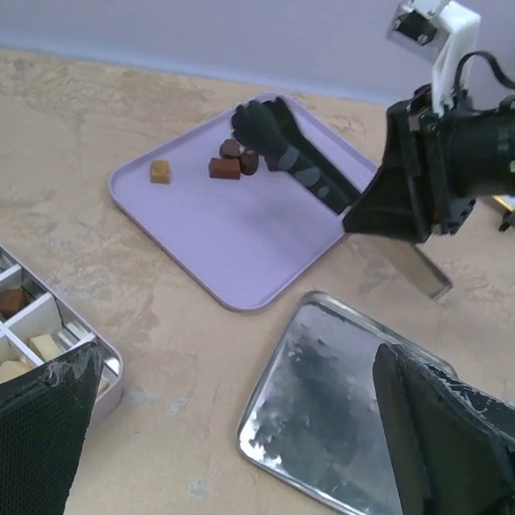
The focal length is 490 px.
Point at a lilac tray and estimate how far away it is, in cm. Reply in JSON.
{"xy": [244, 231], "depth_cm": 54.0}
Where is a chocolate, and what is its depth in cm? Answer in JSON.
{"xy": [225, 166], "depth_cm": 56.7}
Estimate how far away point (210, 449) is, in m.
0.408
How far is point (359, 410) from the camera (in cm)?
46.0
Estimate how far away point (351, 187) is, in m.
0.401
